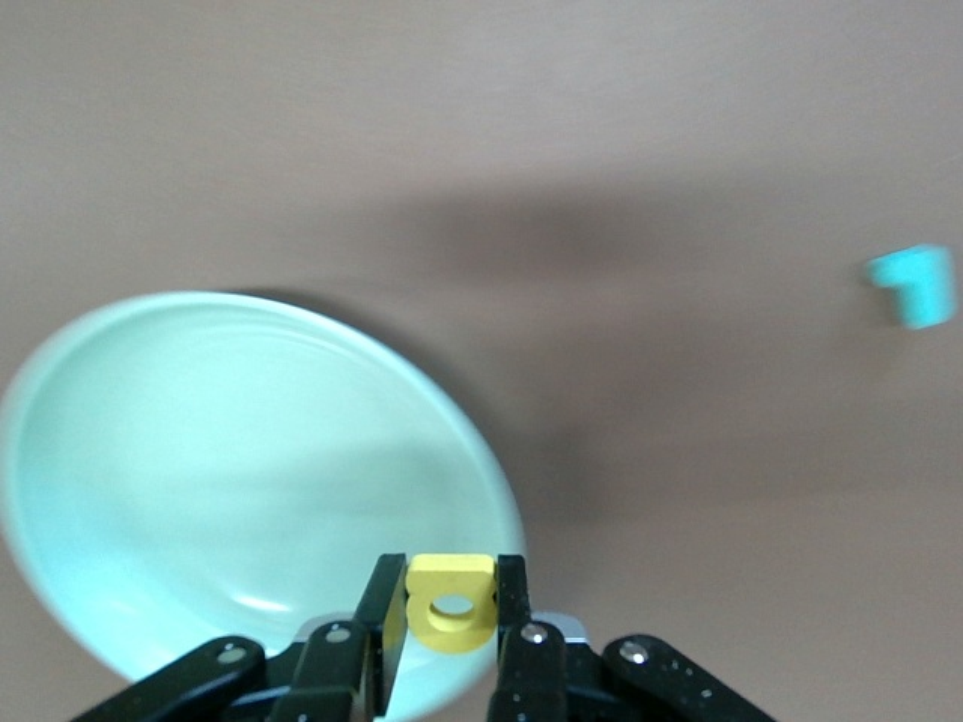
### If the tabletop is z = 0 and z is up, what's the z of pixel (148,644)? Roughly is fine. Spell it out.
seventeen millimetres

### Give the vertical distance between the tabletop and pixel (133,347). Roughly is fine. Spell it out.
fifteen millimetres

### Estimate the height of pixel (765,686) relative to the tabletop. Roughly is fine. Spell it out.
zero millimetres

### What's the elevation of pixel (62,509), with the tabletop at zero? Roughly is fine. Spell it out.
eighteen millimetres

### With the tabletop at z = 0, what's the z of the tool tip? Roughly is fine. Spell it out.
sixty-six millimetres

